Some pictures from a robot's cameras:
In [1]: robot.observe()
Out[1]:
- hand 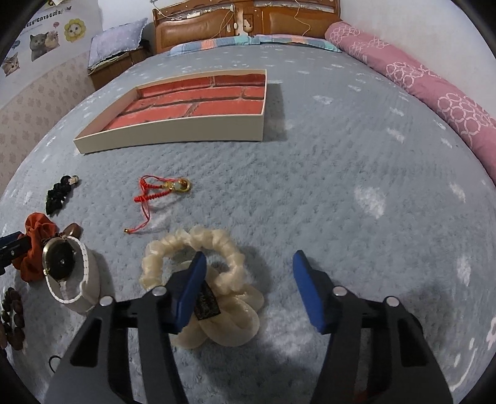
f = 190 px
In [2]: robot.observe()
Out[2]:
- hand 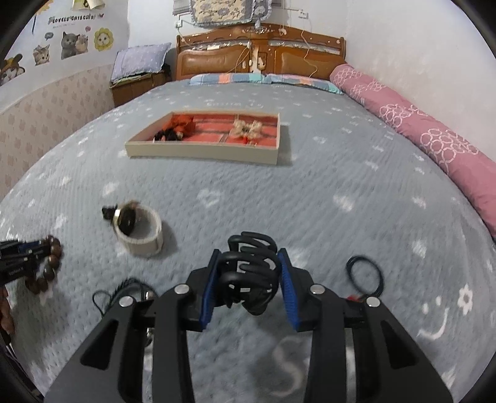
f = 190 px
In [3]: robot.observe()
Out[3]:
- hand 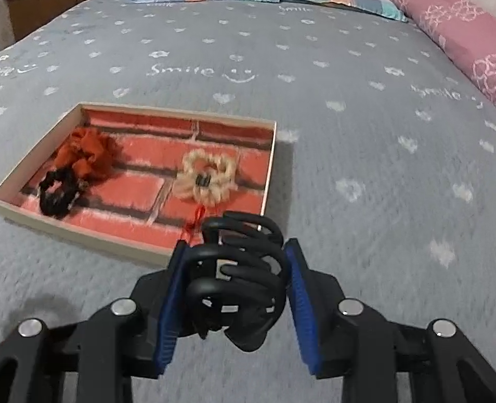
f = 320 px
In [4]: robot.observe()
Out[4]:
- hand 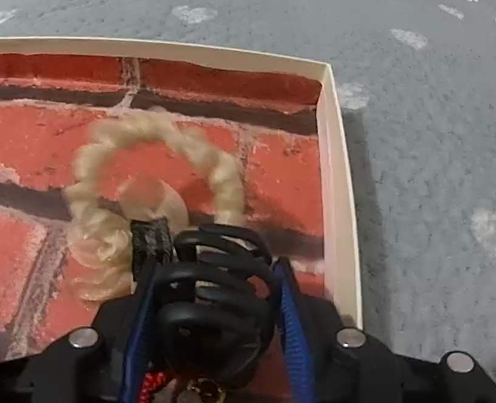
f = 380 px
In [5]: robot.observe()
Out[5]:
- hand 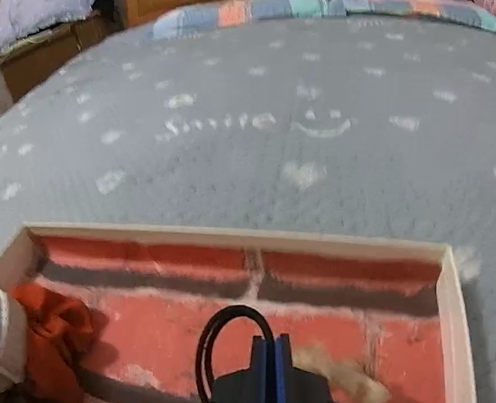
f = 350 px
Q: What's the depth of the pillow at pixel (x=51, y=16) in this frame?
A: 131.5 cm.
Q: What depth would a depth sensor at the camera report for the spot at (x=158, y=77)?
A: 67.5 cm.
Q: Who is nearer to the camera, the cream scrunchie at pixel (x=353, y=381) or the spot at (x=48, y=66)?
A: The cream scrunchie at pixel (x=353, y=381).
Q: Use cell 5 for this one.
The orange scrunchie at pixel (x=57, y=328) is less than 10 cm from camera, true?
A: No.
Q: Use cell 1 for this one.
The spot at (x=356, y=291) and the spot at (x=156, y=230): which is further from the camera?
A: The spot at (x=156, y=230).
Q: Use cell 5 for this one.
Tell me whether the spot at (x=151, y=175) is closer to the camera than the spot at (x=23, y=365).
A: No.
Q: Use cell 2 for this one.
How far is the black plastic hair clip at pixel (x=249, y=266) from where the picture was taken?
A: 9.2 cm.
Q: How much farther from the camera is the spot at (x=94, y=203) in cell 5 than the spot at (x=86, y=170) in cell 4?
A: 20.2 cm.
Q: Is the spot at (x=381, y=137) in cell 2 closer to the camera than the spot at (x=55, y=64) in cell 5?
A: Yes.
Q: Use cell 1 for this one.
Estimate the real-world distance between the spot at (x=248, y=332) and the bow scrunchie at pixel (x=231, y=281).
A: 3.2 cm.
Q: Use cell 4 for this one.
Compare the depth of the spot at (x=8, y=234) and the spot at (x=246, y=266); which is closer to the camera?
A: The spot at (x=246, y=266).
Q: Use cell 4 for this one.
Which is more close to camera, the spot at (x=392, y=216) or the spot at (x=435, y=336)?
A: The spot at (x=435, y=336).
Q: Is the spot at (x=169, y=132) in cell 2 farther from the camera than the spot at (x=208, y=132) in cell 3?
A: No.
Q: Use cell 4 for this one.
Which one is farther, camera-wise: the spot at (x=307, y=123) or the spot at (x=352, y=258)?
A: The spot at (x=307, y=123).
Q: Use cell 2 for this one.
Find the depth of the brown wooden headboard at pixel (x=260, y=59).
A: 148.0 cm.
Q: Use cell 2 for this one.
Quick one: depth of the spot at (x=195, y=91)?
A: 103.2 cm.
